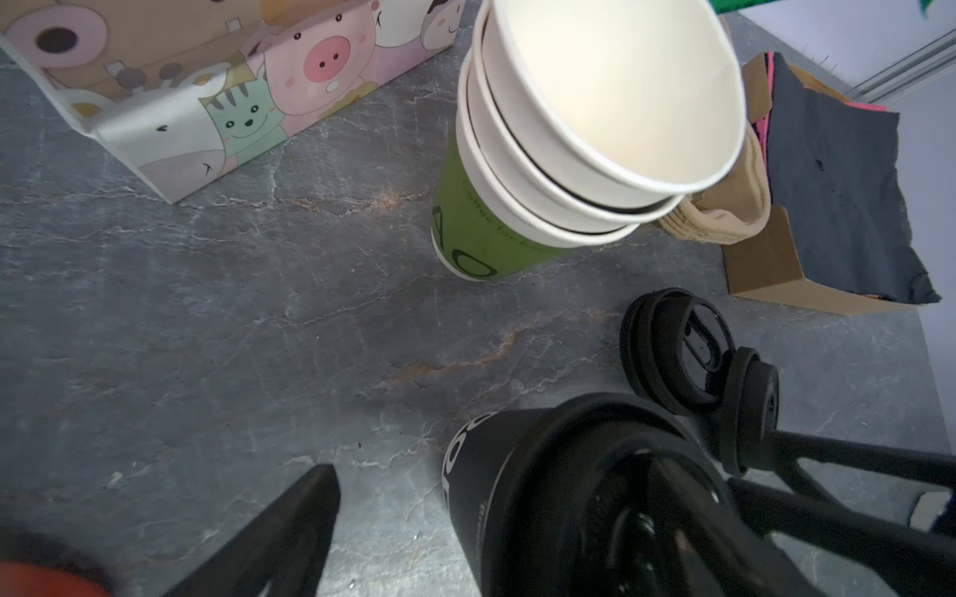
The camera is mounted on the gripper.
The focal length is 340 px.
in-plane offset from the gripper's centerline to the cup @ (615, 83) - 49 mm to the right, then 97 mm up.
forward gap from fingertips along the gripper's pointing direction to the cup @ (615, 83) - 80 mm.
